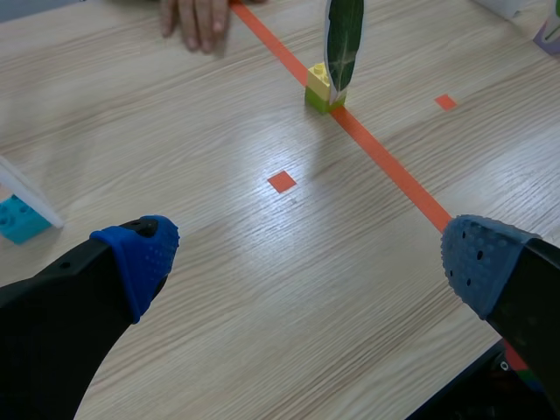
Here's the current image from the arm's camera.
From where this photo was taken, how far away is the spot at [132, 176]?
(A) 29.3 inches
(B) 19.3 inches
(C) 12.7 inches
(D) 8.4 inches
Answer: C
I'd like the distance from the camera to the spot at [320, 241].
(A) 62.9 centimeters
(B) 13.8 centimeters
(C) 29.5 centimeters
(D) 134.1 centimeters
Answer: C
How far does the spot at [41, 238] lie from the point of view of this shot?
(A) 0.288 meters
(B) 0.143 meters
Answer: A
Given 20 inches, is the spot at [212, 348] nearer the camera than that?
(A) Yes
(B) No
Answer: A
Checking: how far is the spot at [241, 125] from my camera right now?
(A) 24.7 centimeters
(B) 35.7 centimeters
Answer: B
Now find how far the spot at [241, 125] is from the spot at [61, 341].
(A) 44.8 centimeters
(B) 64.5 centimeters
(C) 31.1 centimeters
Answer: C
